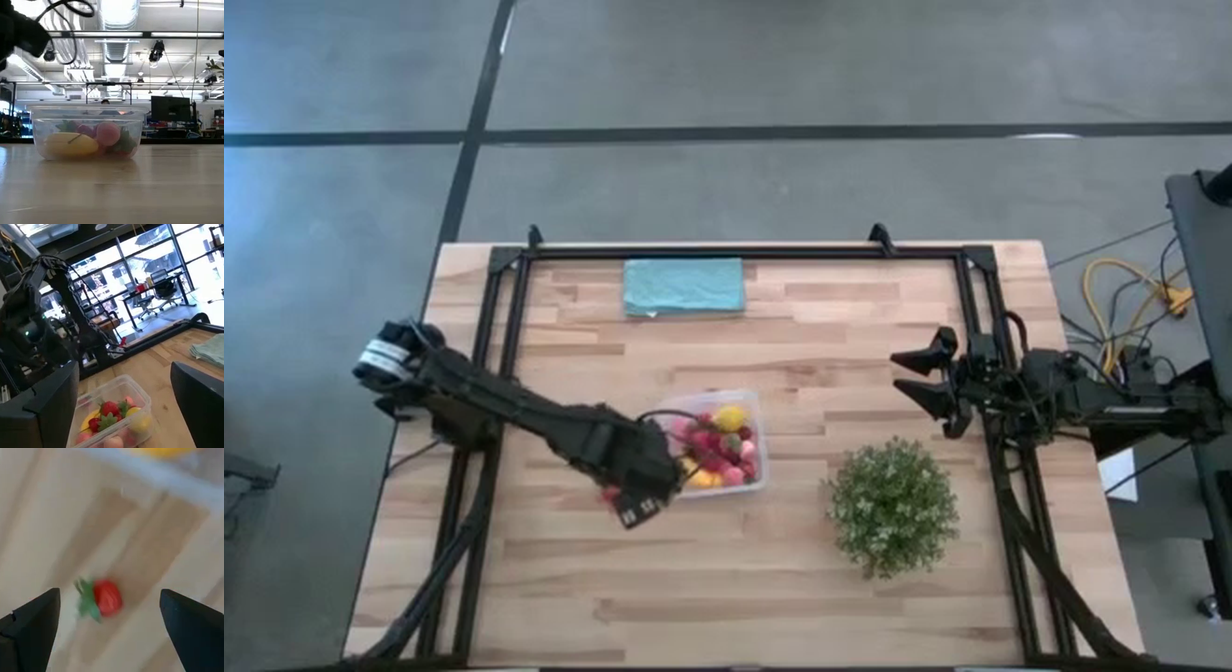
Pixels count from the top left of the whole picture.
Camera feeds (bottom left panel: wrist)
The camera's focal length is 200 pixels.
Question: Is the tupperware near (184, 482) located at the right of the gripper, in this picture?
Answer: Yes

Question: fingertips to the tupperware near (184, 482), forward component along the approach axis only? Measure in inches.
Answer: 3.0 inches

